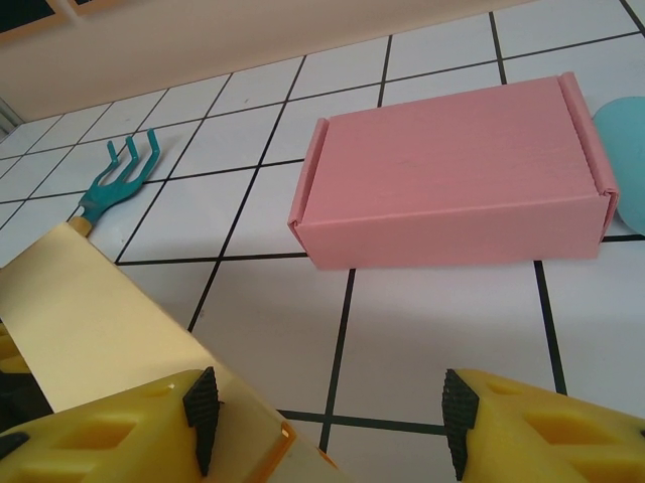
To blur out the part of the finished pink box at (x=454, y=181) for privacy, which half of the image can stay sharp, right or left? Left
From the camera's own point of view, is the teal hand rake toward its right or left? Left
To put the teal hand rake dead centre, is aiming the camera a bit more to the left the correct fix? Yes
